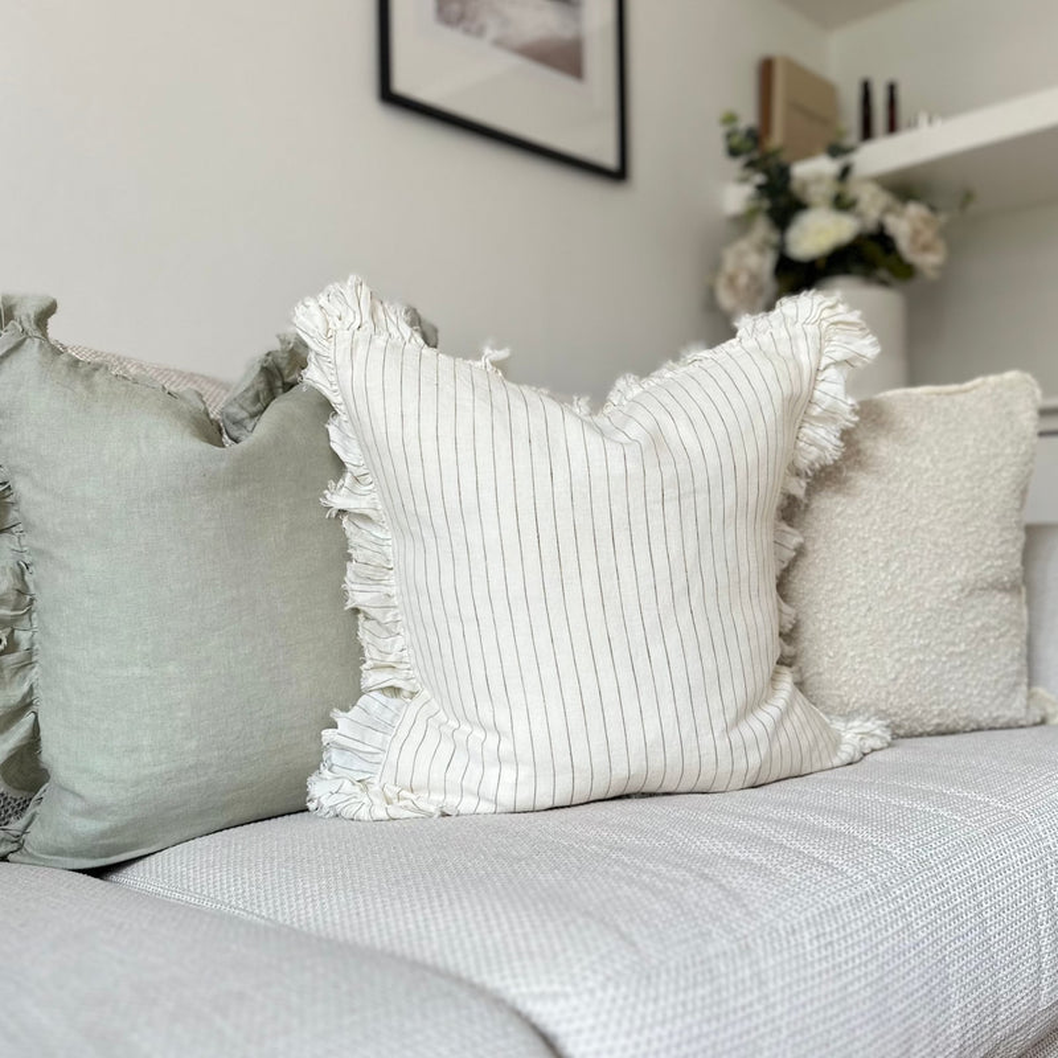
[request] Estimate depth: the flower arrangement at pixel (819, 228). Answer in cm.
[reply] 269.5 cm
